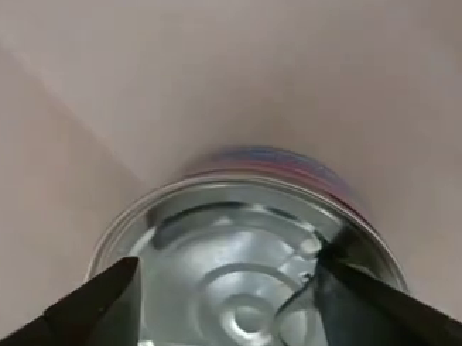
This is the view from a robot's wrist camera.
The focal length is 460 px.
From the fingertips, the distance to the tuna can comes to 1 cm.
